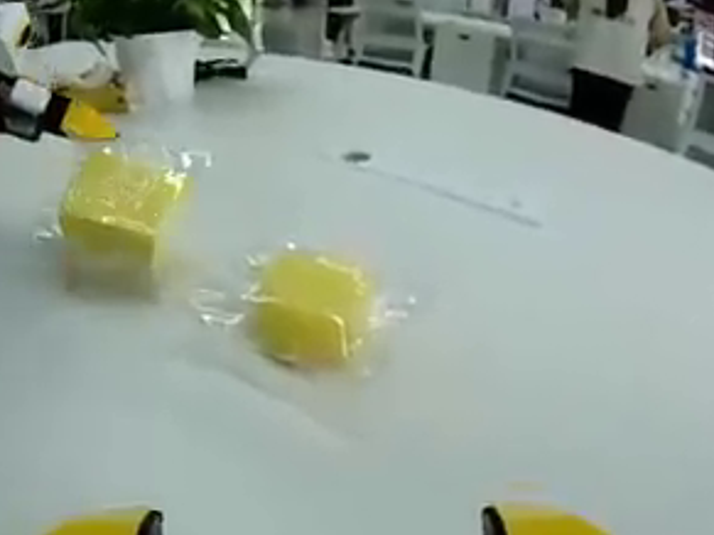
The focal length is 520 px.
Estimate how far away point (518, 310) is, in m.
0.39
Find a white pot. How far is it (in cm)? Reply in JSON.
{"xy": [155, 62], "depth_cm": 80.1}
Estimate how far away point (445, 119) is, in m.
0.85
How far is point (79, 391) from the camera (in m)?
0.30
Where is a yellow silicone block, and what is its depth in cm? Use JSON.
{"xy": [315, 300], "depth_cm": 32.4}
